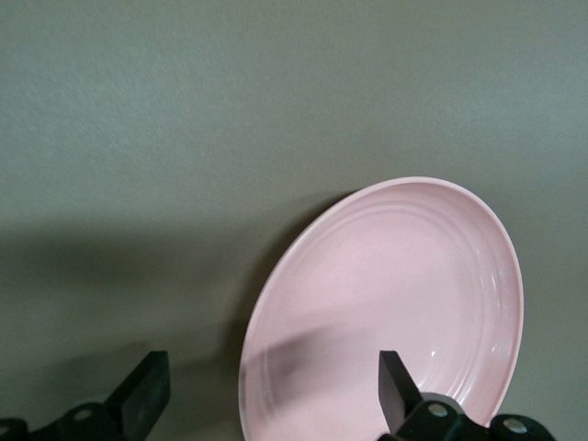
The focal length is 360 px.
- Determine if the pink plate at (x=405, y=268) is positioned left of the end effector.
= no
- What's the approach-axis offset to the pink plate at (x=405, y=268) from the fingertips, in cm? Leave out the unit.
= 6.4
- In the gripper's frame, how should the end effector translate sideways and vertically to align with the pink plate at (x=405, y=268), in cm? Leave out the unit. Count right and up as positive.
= (7.9, 2.9)
